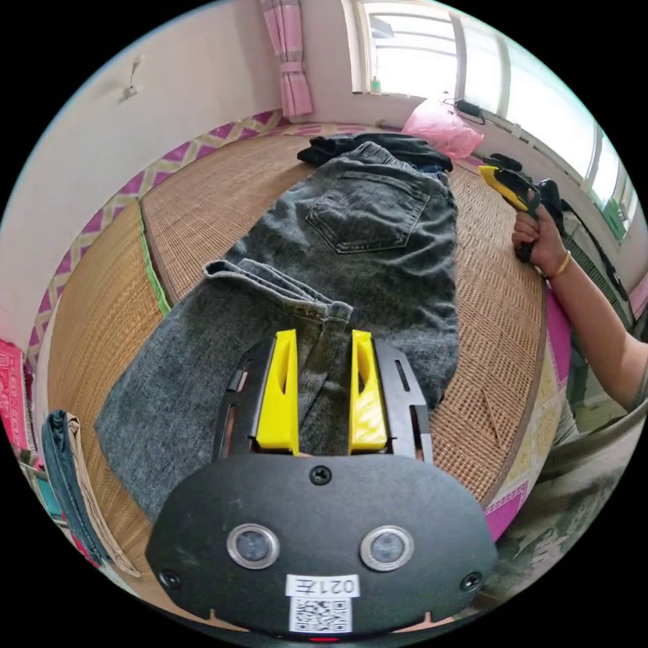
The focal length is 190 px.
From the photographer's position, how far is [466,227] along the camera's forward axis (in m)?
0.464

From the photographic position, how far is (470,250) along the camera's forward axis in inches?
16.44
